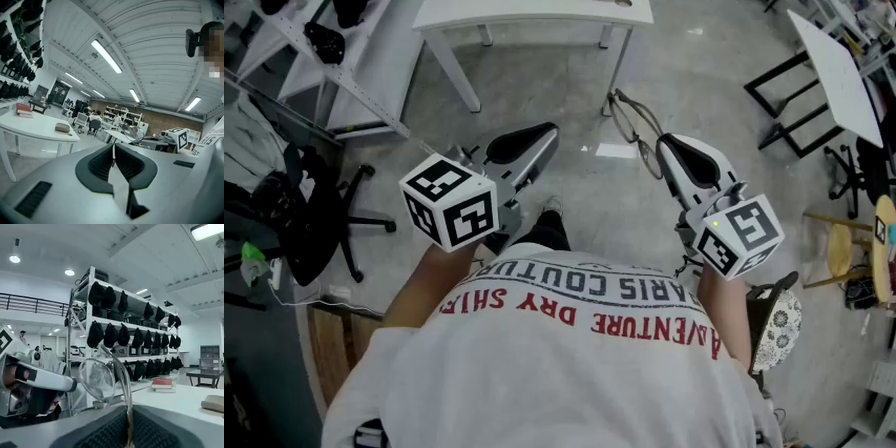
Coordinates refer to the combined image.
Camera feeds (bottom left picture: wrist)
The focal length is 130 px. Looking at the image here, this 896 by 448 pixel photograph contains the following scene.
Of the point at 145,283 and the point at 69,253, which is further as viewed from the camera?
the point at 145,283

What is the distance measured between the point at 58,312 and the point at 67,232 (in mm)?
5397

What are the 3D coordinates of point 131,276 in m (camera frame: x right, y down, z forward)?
(0.402, -1.359, 2.737)

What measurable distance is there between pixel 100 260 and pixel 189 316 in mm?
4622

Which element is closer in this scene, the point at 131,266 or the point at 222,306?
the point at 131,266

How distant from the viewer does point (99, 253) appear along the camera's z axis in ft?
6.823

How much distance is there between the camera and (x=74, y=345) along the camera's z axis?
20.767 ft

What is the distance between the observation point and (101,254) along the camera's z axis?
6.838 ft

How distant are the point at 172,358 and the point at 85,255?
2.542 meters

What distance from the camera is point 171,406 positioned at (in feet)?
2.169

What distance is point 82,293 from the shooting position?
1.578 metres

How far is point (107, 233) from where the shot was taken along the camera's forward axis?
1699 millimetres

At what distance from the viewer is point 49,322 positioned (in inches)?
252.30

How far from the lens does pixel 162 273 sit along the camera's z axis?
2.646m

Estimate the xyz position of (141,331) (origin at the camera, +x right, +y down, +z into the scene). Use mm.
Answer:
(416, -66, 1744)

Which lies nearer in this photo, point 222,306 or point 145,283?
point 145,283

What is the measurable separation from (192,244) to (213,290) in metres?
2.156
